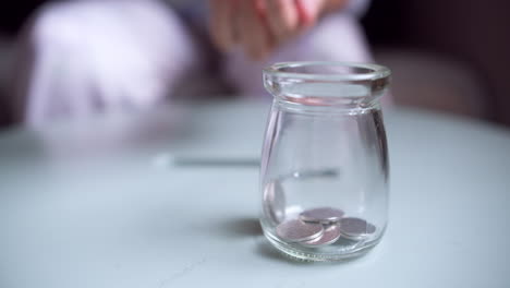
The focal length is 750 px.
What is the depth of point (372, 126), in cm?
32.4
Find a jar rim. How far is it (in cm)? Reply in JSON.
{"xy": [331, 76], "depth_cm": 29.7}
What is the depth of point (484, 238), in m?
0.334
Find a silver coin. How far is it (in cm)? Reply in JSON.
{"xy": [299, 230], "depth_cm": 31.9}
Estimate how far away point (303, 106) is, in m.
0.321
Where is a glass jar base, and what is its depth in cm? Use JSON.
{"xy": [324, 251], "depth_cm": 31.1}
